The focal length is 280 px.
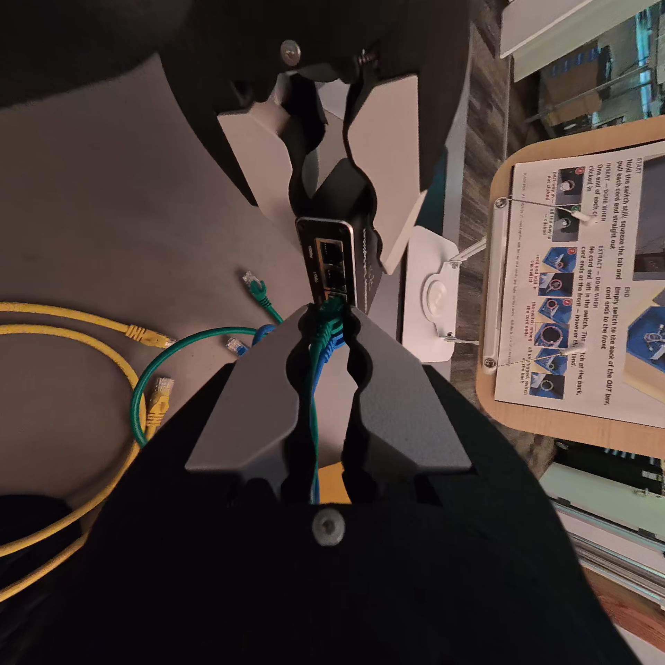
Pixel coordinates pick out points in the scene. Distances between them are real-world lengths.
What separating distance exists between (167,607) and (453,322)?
0.56 meters

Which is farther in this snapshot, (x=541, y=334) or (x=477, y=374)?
(x=477, y=374)

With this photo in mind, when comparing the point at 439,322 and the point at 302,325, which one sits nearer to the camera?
the point at 302,325

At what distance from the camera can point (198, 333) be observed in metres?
0.23

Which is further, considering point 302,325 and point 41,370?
point 41,370

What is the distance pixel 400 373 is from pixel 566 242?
343 millimetres

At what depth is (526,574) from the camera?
0.146ft

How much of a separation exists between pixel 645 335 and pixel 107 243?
0.49m

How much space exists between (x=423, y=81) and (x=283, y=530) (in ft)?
0.40

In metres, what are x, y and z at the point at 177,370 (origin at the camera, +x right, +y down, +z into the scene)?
(-0.136, 0.034, 0.245)

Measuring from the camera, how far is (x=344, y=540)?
0.05 m

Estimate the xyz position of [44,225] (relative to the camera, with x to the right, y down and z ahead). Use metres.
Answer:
(-0.195, -0.073, 0.189)

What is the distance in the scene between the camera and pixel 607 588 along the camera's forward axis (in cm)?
189.6

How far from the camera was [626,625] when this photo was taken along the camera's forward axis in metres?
1.79

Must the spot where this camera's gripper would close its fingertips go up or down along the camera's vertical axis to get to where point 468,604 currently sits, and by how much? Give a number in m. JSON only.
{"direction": "down", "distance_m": 0.052}

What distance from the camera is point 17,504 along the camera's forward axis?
181 millimetres

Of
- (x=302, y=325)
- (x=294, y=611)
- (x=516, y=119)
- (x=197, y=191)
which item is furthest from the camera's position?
(x=516, y=119)

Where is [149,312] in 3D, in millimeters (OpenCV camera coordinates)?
(-151, -16, 230)

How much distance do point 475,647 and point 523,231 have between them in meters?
0.39

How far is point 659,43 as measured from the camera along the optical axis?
2050 mm

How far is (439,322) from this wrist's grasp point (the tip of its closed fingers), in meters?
0.40

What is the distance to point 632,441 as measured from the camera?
284 mm

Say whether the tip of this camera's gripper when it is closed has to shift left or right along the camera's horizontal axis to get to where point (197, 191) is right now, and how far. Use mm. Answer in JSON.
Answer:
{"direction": "left", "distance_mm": 118}

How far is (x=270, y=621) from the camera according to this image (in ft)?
0.13

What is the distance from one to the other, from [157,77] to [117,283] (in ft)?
0.56

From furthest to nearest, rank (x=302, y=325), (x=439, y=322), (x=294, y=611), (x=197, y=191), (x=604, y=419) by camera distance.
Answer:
(x=439, y=322) → (x=604, y=419) → (x=197, y=191) → (x=302, y=325) → (x=294, y=611)

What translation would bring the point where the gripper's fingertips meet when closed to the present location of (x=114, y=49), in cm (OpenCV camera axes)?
(-2.6, -2.5, -11.8)
